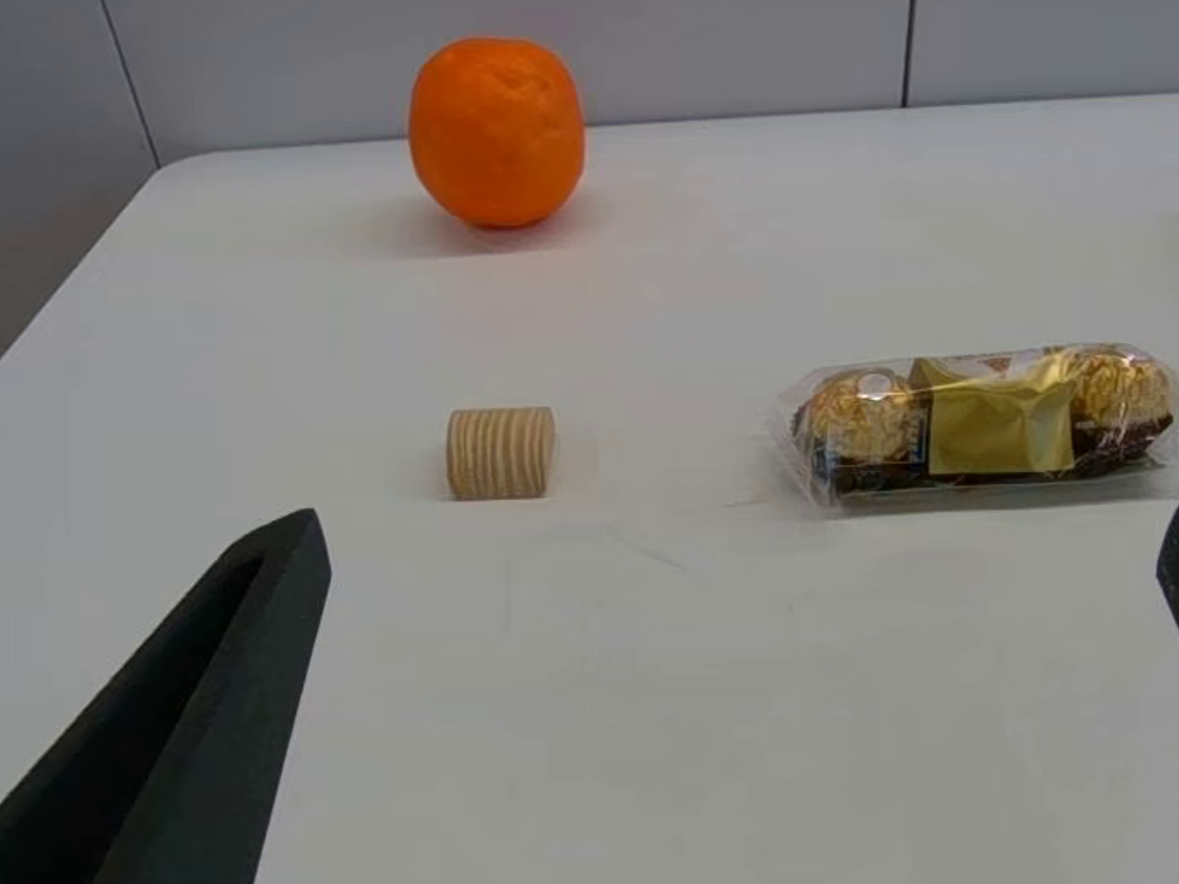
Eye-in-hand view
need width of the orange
about 7.1 cm
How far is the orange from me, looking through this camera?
about 44.3 cm
